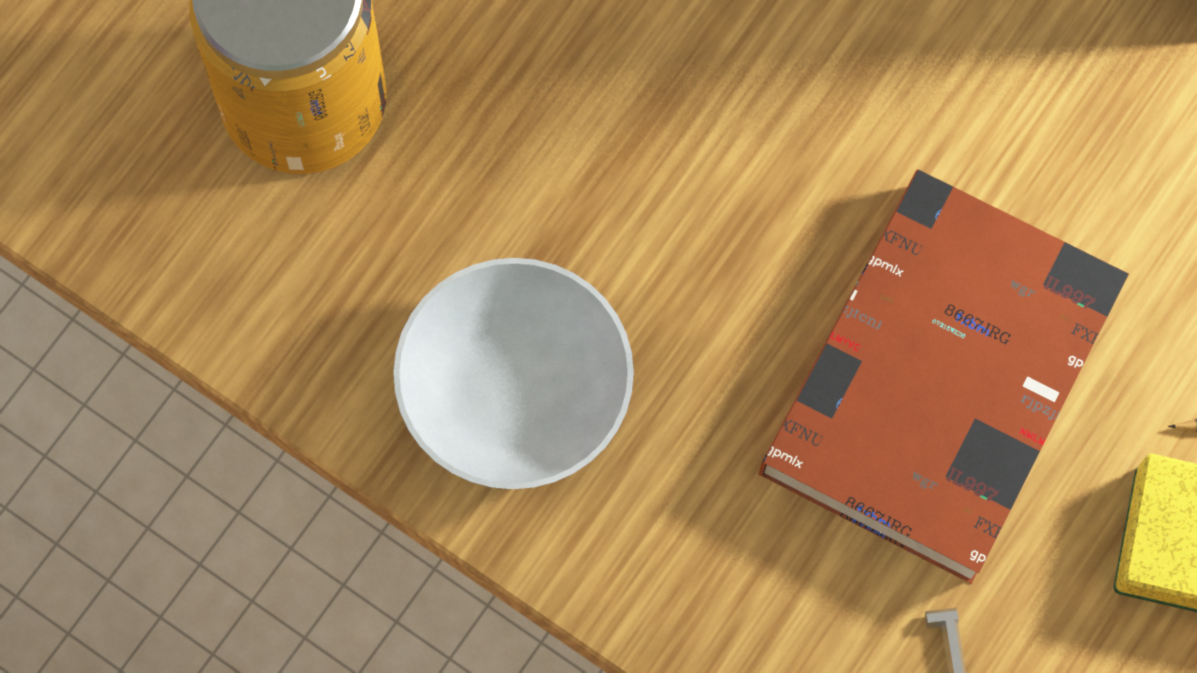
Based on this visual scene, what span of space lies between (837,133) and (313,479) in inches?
28.12

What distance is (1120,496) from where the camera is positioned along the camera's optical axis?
4.784ft

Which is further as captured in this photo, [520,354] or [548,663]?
[548,663]

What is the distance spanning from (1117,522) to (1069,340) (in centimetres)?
9.6

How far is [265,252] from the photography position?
1.49 m

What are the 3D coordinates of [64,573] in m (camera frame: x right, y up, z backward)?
(-0.392, -0.174, -2.082)

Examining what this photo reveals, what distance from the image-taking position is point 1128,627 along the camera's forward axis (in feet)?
4.72

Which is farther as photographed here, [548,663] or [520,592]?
[548,663]

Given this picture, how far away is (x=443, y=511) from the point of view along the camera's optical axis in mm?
1452

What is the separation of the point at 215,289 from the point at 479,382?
0.15 m

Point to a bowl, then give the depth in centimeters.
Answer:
[513,373], 146.9 centimeters

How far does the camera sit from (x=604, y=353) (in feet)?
4.79

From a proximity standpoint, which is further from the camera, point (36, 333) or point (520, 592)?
point (36, 333)

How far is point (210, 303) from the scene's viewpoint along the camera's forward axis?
4.862 ft

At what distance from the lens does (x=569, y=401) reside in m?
1.47

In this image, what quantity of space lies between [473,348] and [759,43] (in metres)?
0.23

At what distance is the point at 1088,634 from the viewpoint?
4.719ft

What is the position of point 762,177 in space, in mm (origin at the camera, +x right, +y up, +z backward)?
(87, 84, -1504)
